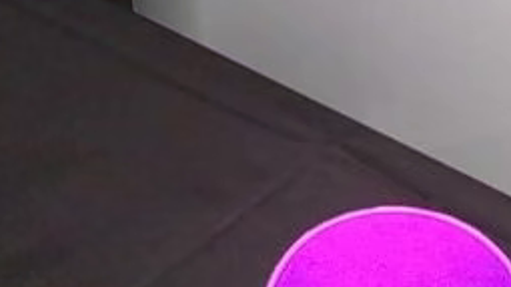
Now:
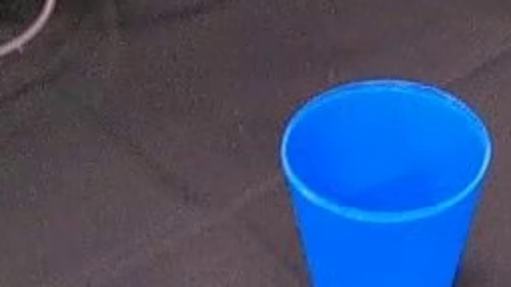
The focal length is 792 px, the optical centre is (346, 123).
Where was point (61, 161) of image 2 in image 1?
out of view
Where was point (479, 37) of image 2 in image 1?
[167, 234]
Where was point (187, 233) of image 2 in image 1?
out of view
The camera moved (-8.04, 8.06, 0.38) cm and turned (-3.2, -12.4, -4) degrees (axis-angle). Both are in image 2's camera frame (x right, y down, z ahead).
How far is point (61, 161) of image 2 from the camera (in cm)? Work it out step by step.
Match in image 1: out of view, so can't triangulate
Estimated depth ≈ 36.3 cm
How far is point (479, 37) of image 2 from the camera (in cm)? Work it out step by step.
Match in image 1: (167, 234)
Lens distortion: small
With the camera's turn undone = (167, 234) rotated by (3.2, 12.4, 4) degrees = (336, 180)
Disparity in x = 336 - 479 = -143 px
Pixels from centre = 336 - 346 = -10 px
Depth = (focal length × move right - pixels from centre × move ahead) / disparity = (792 × (-8.04) - (-10) × 0.38) / (-143) = (-6367.68 - (-3.8)) / (-143) = -6363.88 / (-143) = 44.5 cm
